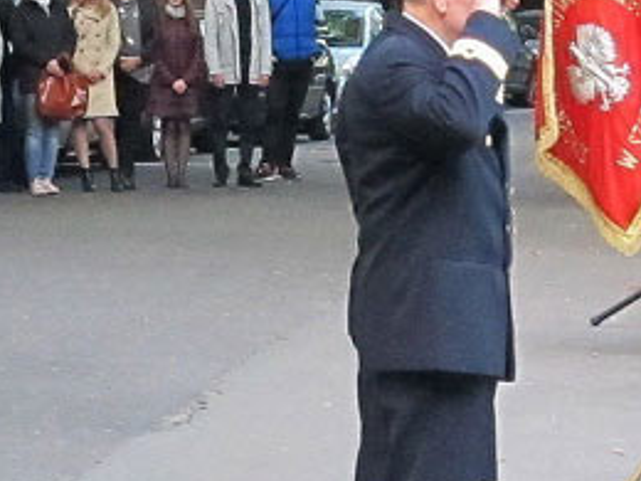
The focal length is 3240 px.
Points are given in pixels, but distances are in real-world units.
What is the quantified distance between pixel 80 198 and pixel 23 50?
1.31 metres

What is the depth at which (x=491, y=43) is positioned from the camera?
7630mm

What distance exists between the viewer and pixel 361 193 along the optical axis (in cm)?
794

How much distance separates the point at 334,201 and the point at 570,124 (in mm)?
15375

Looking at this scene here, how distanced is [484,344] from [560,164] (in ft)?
13.5

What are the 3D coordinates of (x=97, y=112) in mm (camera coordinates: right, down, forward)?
(-1870, -1076, 27159)

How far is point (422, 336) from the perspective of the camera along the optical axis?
7760mm

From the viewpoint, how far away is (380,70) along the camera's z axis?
7.79 m

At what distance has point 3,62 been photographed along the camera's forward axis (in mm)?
26987

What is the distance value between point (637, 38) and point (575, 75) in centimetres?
25

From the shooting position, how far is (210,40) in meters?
28.3

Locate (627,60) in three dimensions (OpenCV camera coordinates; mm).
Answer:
(1096, -643, 11665)

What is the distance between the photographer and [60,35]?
2667cm

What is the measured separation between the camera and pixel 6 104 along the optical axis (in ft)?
89.5

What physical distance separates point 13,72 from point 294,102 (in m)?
3.44

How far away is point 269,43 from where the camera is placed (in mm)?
28797

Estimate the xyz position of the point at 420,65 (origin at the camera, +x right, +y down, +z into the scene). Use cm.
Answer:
(24, -42, 777)
